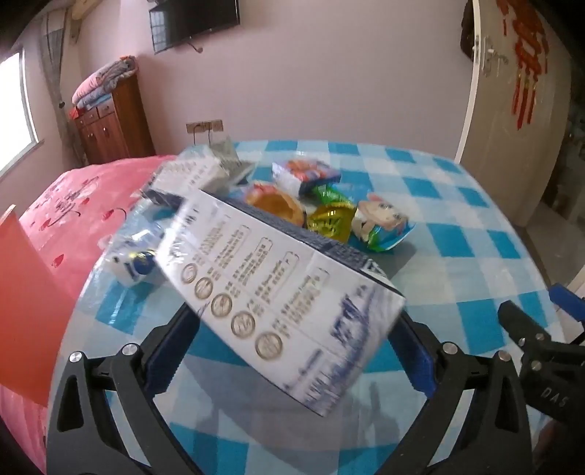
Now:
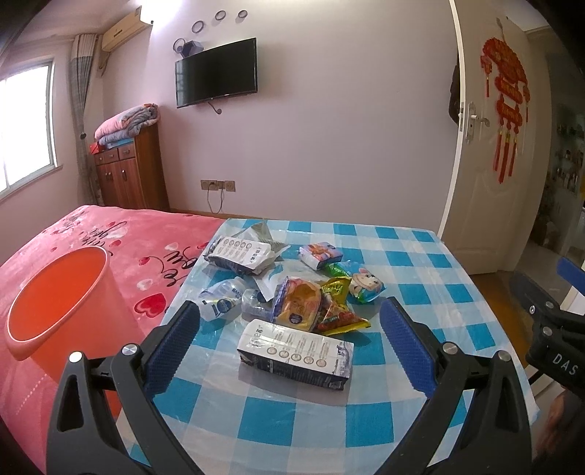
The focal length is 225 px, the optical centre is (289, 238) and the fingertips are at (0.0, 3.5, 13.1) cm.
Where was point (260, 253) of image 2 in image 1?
[204, 173]
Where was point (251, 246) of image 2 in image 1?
[195, 166]
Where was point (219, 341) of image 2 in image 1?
[139, 319]
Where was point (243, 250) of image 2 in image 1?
[185, 174]
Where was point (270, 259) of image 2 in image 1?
[219, 181]
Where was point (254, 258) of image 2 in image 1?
[195, 181]
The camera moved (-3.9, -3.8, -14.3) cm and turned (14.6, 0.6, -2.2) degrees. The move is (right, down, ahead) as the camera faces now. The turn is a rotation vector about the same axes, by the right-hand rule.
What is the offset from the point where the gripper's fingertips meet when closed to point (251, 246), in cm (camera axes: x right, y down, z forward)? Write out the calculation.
In image 1: (195, 166)
Lens distortion: too large to triangulate
Estimated depth: about 38.1 cm
Right of the camera: about -6.4 cm
Down from the camera: about 1.2 cm
Offset = (right, down, depth) - fingertips = (-6.4, 1.2, 38.1) - (0.0, 3.5, 13.1) = (-6.4, -2.3, 25.0) cm
Between the fingers? no
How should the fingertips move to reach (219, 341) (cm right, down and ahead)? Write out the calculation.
In image 1: (139, 319)
Lens distortion: too large to triangulate
Estimated depth: about 27.3 cm
Right of the camera: about -9.5 cm
Down from the camera: about 14.0 cm
Offset = (right, down, depth) - fingertips = (-9.5, 14.0, 27.3) - (0.0, 3.5, 13.1) = (-9.5, 10.5, 14.2) cm
Between the fingers? no
